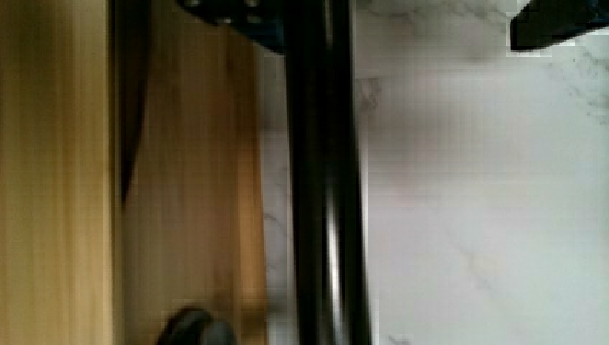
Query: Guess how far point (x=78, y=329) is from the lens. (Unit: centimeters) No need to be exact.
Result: 9 centimeters
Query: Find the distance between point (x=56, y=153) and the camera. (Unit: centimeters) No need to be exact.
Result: 10 centimeters
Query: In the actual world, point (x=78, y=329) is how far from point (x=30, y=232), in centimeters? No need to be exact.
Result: 2 centimeters
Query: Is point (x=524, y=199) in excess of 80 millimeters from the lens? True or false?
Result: True
